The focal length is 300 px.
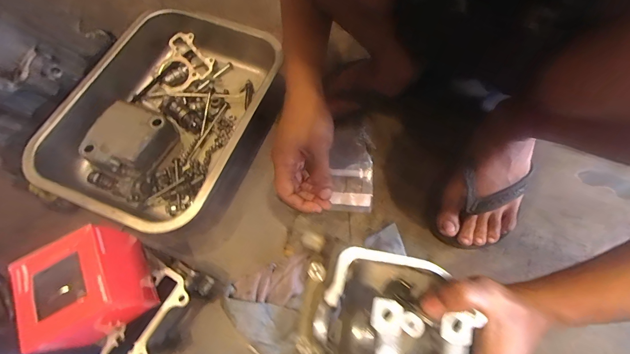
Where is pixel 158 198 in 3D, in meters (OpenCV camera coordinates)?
(-0.227, 0.031, 0.436)

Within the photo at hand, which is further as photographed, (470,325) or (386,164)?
(386,164)

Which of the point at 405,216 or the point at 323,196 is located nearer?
the point at 323,196

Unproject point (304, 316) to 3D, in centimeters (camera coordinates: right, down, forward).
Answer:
(-0.9, 12.0, 25.9)

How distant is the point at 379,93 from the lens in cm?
46.0

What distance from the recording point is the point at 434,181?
1.494ft

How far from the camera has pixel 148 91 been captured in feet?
1.694

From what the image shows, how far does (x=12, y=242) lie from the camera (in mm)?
448

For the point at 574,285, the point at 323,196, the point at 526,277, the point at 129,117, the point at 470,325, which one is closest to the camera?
the point at 470,325

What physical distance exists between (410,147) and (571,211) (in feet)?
0.812

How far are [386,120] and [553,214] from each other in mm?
279

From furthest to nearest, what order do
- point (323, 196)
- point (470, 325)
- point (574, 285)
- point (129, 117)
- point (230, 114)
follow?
point (230, 114) > point (129, 117) > point (323, 196) > point (574, 285) > point (470, 325)

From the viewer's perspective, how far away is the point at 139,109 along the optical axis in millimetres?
453

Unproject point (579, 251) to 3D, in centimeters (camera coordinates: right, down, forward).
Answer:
(36.4, 10.3, 41.2)

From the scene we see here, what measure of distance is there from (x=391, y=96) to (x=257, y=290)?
34.3 centimetres

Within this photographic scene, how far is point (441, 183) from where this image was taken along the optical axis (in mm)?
453

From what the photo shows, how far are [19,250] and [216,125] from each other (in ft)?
1.121

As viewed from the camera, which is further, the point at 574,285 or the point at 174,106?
the point at 174,106

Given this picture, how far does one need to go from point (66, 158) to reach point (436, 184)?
60.0cm

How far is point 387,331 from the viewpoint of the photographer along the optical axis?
0.193 metres

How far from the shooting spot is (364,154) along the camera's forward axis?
41.8cm

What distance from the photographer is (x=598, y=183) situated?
1.477 ft

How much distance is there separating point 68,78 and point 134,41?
11.4 cm
